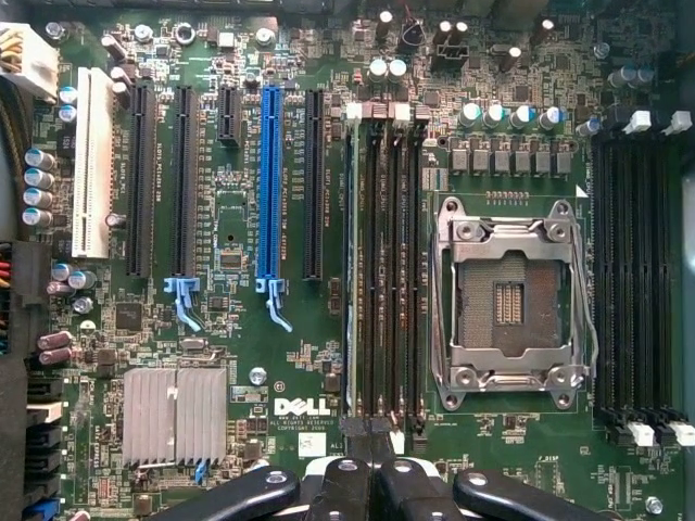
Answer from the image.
How much distance lies between the surface at (220, 462) and the empty processor socket at pixel (510, 293), point to point?
About 162mm, straight-line.
What is the depth value of the empty processor socket at pixel (510, 293)?
211mm.
Tell me the distance between the surface at (28, 107) and the surface at (307, 329).
Around 172mm.
what is distance of the surface at (478, 316) to the camera
I'd estimate 209mm.
What's the camera depth reading for the surface at (649, 499)?
That's 213mm.
